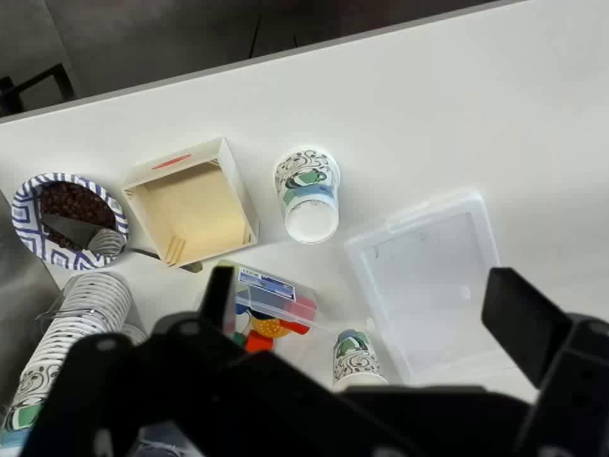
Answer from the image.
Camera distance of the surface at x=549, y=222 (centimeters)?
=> 67.3 cm
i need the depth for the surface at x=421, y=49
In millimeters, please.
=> 531 mm
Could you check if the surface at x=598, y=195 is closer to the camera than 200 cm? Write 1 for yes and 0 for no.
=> 1
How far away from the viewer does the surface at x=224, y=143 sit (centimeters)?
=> 56.9 cm
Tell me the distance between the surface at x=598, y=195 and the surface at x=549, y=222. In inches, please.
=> 2.6 in
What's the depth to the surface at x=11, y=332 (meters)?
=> 0.589 m
